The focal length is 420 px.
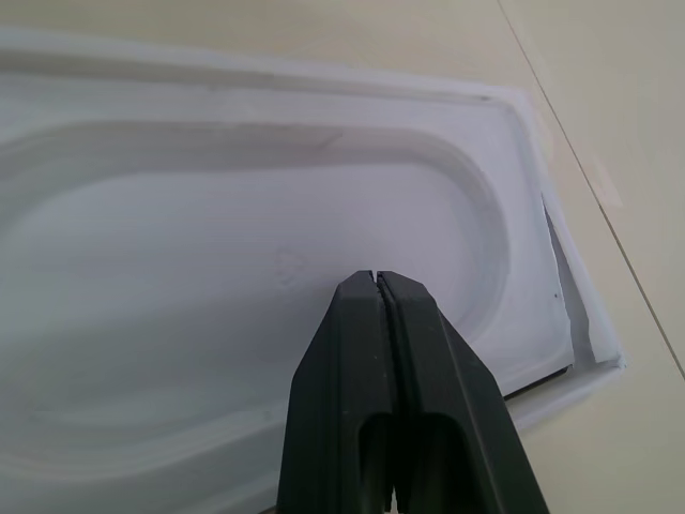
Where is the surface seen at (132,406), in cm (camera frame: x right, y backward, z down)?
(-3.8, -7.9, 2.8)

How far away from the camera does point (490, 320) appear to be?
0.12m

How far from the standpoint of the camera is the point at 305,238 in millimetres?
100

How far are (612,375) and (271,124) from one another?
0.443 ft

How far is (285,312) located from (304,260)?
13 mm

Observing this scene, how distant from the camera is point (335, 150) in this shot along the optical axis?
0.359 ft

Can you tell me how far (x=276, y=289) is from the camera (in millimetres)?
95

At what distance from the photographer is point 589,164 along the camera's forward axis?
0.20 meters

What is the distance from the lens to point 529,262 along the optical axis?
133mm

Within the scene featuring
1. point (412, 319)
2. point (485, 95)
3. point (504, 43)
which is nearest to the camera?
point (412, 319)

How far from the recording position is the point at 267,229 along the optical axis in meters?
0.10

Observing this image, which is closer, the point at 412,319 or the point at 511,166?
the point at 412,319

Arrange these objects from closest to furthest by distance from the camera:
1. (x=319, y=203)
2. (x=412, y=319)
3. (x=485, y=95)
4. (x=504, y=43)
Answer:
(x=412, y=319) → (x=319, y=203) → (x=485, y=95) → (x=504, y=43)

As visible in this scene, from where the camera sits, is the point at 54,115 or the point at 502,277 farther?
the point at 502,277

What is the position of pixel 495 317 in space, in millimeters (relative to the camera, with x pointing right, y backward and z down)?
(45, -120, 17)

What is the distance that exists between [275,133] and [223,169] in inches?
0.62

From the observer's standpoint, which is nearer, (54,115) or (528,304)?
(54,115)

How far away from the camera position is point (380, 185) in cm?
11.6

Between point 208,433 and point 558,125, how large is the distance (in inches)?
8.11

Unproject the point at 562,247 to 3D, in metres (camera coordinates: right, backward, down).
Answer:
(0.078, -0.146, -0.003)

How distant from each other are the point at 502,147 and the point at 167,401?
12.5cm

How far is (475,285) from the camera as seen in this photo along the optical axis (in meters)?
0.12

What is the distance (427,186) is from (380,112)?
0.03 m
